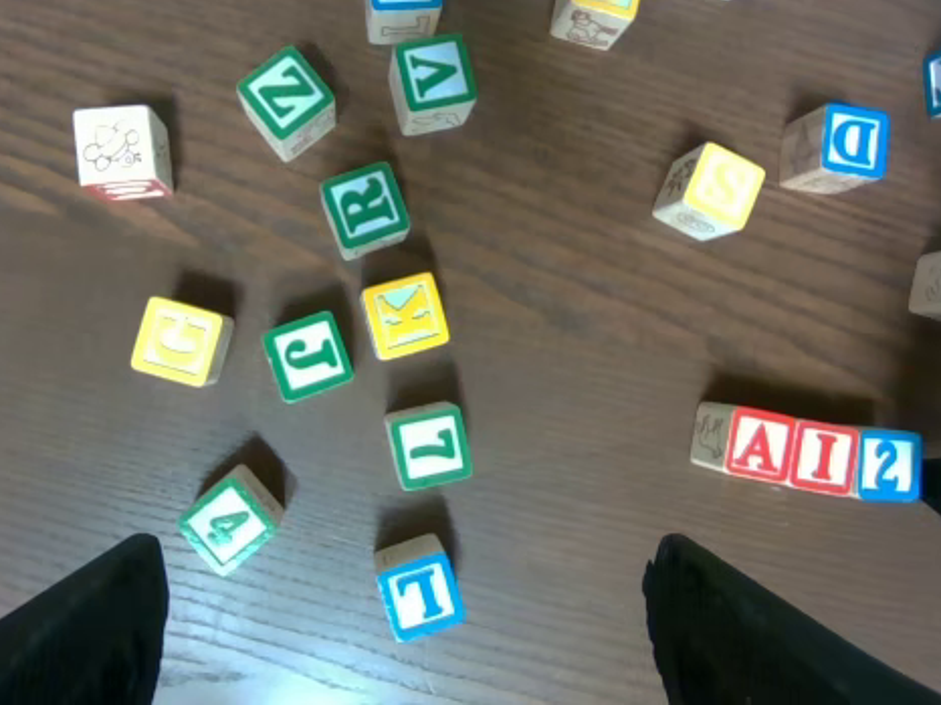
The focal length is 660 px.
> For the gripper to line up with the block at (287, 99), what vertical move in the gripper's own frame is needed (centimeters)? Tell me briefly.
Target offset 4.3 centimeters up.
> Distance of the blue-edged cube at (412, 564) from the gripper fingertips (centimeters)? Tell me briefly.
Estimated at 18.1 centimeters.
> Teleop check — nudging the hand 10 centimeters forward, would it still be short of the blue-framed cube at (889, 471)? Answer yes or no.
yes
> Relative to the gripper, is the block at (287, 99) on the left? Answer yes or no.
yes
> Should you shift left or right to be lined up with the blue-framed cube at (889, 471)? Tell me briefly.
Right, I think.
> How much reach is still needed along the approach axis to get level with the block at (287, 99) (centimeters)? Tell me briefly.
I'd say 21.2 centimeters.
